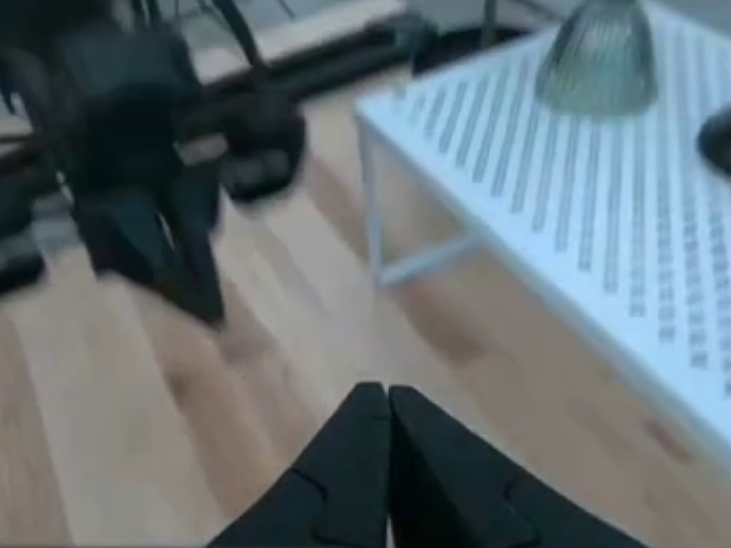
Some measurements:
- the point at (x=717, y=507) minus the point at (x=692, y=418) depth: 5 inches
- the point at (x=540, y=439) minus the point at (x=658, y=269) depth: 5 inches
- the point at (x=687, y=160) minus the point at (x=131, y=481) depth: -2 inches
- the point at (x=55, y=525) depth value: 16 inches
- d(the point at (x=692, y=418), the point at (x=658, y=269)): 3 inches
